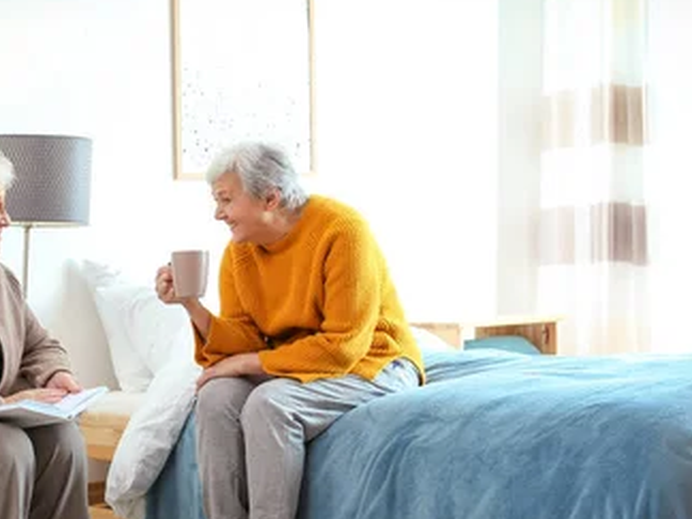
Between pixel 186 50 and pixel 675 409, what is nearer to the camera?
pixel 675 409

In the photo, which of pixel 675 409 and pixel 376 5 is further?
pixel 376 5

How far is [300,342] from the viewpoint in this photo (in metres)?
3.24

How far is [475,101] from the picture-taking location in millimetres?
5617

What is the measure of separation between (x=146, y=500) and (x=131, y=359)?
869 millimetres

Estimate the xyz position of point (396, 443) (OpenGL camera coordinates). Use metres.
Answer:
(0.10, -0.38, -3.03)

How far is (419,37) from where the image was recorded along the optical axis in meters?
5.43

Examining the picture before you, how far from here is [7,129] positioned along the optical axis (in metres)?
4.37

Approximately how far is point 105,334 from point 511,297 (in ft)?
6.60

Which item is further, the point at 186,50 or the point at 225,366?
the point at 186,50

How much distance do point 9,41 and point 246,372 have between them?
164cm

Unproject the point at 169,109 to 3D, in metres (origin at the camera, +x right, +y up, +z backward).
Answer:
(-0.57, 0.48, -4.73)

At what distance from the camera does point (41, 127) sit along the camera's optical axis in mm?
4442

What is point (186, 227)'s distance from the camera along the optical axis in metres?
4.74

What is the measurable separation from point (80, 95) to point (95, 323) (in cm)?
71

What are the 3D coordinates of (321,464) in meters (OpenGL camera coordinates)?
(-0.05, -0.45, -3.17)

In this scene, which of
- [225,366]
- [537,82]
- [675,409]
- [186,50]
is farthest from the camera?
[537,82]

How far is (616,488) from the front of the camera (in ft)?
8.57

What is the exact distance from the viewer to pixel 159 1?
4.73 meters

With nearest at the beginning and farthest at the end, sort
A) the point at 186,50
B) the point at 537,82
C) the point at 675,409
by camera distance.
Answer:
the point at 675,409
the point at 186,50
the point at 537,82

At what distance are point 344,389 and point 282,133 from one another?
191cm

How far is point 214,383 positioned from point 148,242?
1.46m

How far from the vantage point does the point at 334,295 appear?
3.24 metres
